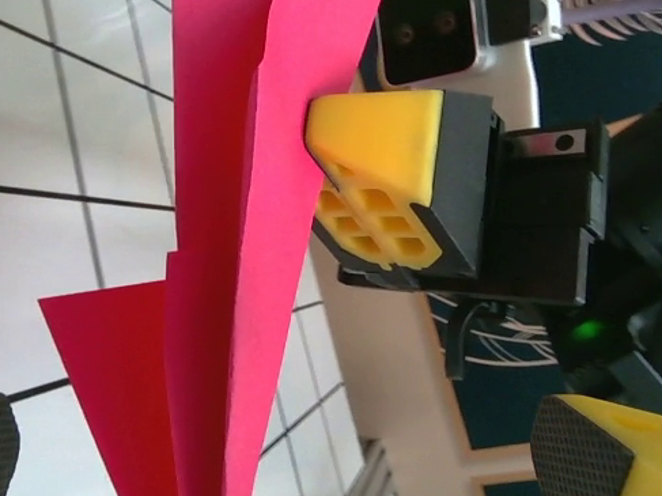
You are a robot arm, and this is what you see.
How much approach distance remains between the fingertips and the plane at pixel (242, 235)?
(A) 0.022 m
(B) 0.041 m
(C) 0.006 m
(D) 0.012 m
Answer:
B
